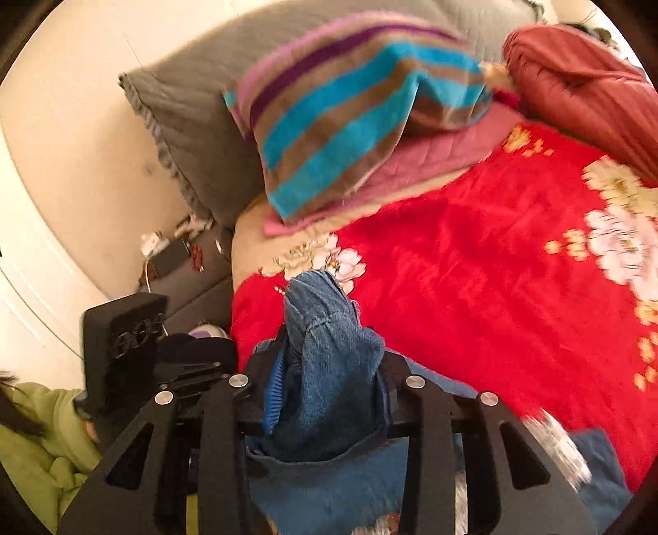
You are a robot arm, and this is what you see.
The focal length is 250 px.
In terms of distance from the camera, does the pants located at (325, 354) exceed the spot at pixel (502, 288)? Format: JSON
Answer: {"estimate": false}
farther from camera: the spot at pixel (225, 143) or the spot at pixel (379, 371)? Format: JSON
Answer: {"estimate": "spot at pixel (225, 143)"}
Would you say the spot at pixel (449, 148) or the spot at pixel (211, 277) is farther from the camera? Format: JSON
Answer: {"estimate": "spot at pixel (211, 277)"}
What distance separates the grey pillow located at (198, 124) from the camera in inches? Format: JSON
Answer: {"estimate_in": 20.6}
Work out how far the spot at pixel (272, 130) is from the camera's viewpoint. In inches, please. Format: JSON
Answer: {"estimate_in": 16.0}
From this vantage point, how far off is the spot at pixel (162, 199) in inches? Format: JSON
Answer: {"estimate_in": 31.7}
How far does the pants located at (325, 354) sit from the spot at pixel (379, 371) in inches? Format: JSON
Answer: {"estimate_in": 0.9}
